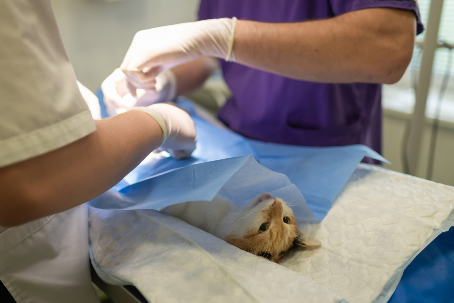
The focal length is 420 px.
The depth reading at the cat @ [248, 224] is 0.458 m.
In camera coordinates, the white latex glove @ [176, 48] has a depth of 0.547 m.
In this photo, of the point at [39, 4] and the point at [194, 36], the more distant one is the point at [194, 36].
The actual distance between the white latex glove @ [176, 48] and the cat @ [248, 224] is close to 0.248 m.
